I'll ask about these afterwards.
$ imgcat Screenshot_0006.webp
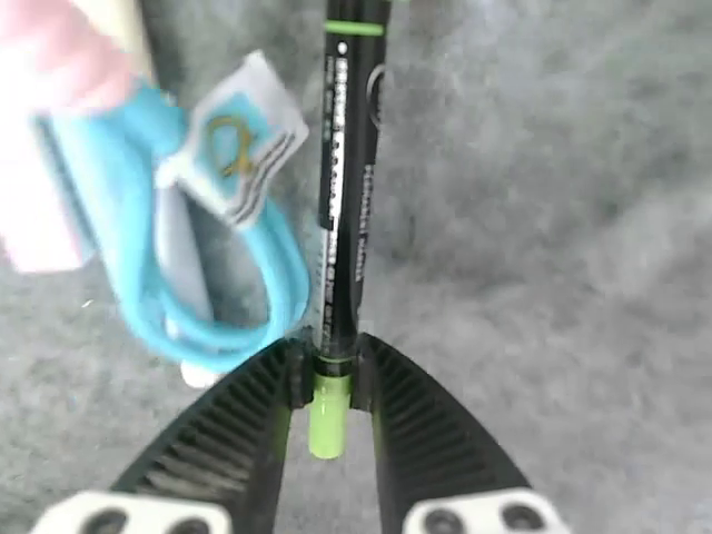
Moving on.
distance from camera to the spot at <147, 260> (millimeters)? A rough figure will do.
119mm.
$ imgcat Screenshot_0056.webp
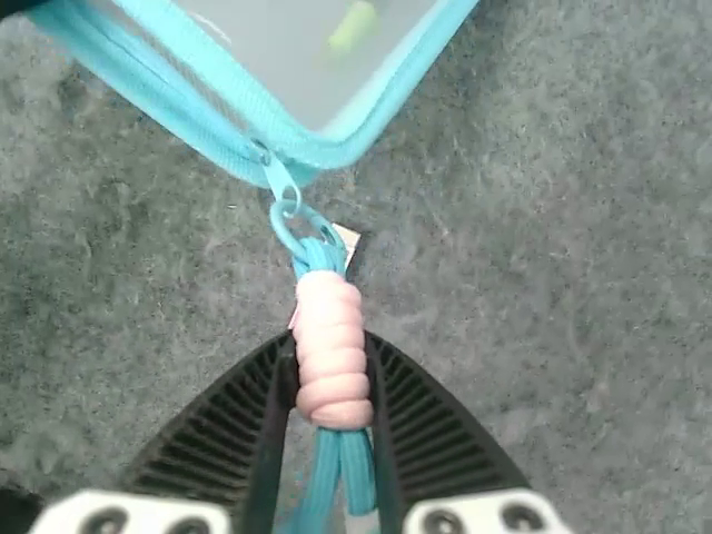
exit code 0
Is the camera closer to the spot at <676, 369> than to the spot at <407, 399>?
No.
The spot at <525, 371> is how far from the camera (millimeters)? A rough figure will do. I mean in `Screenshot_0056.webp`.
290mm.
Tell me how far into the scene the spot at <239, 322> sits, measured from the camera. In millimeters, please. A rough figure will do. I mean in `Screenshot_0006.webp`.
149mm.
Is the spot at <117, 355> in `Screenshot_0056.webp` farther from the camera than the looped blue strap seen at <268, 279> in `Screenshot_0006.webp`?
Yes.
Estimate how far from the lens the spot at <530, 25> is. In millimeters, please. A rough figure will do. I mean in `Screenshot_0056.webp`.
274mm.
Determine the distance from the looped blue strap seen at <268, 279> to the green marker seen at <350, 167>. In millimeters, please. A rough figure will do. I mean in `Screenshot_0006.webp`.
47mm.
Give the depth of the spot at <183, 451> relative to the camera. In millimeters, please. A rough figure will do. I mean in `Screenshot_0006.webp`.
88mm.
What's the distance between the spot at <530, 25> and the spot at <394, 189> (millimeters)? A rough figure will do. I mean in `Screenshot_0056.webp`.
116mm.
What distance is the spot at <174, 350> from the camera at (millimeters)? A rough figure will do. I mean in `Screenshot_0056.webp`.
271mm.
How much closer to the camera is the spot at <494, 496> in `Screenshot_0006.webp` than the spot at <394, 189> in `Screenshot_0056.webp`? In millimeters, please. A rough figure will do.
195mm.
